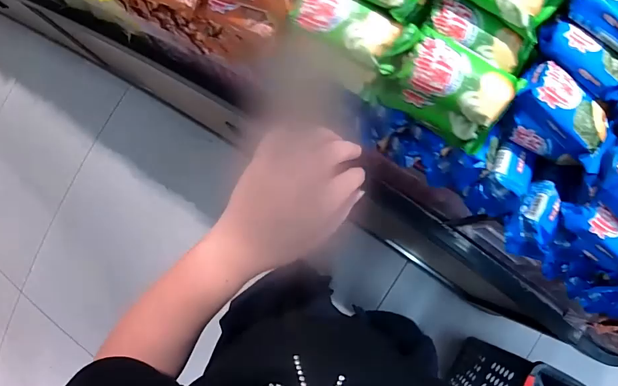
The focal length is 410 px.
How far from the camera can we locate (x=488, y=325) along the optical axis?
1279mm

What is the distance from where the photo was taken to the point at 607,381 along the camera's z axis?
1.317 meters

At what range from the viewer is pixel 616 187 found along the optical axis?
0.263 m

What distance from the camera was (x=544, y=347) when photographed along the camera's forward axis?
4.077 feet

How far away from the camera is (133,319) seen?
317 millimetres

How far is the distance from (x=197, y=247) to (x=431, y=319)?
1.159 metres

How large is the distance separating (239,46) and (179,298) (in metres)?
0.292

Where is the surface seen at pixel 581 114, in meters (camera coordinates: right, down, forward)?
(0.240, -0.077, 0.301)

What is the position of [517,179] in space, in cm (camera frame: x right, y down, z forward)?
(21.1, -1.8, 37.9)

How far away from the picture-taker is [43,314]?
1426mm

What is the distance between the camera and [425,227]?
4.469 feet

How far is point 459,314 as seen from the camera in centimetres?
127.8

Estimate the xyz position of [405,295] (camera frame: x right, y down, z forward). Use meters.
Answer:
(0.329, 0.342, 1.336)

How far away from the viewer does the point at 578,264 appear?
0.386 m
